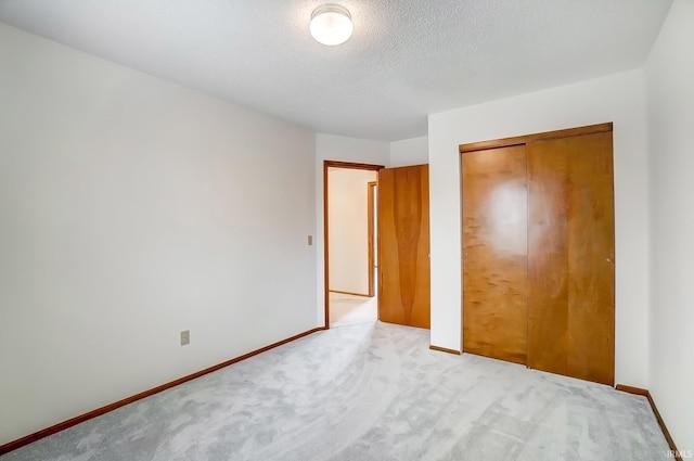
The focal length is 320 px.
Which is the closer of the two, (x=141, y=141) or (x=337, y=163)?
(x=141, y=141)

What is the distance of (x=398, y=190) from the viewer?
13.5 feet

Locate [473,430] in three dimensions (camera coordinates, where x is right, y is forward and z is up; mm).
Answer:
(762, 1959, -1203)

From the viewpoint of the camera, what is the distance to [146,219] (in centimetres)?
243

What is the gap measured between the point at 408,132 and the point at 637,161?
2.25 metres

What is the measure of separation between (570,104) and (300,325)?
3.34m

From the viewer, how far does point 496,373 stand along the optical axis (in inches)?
107

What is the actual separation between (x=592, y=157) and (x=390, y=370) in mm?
2358

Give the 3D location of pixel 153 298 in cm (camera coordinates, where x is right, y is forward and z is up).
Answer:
(-147, 247, -52)

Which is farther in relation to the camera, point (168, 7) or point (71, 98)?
point (71, 98)

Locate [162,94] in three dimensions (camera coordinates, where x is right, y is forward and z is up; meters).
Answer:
(-1.43, 2.51, 1.05)

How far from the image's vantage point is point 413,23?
179cm

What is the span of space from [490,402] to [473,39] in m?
2.38

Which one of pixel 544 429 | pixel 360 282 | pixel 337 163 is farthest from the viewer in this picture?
pixel 360 282

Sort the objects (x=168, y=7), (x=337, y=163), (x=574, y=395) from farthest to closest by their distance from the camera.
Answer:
(x=337, y=163) → (x=574, y=395) → (x=168, y=7)

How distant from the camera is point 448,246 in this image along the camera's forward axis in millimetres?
3225

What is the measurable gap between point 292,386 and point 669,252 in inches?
103

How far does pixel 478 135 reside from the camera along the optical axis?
9.96 feet

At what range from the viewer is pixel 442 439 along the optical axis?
187 centimetres

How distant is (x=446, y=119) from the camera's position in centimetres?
320

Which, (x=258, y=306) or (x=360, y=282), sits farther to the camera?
(x=360, y=282)

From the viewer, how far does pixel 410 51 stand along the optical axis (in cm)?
209

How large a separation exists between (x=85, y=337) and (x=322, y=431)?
165 centimetres
